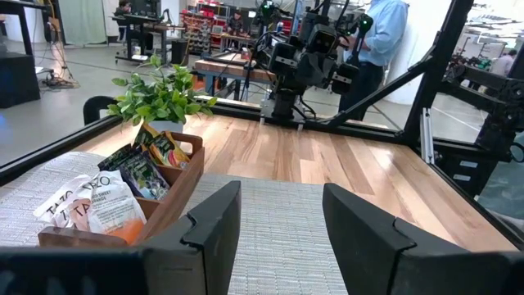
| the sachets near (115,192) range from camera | 26 cm |
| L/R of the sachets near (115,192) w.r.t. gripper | left |
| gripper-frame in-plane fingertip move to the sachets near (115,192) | 16 cm to the left, then 7 cm down |
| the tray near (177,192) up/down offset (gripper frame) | 10 cm down |
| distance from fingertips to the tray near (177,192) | 25 cm |
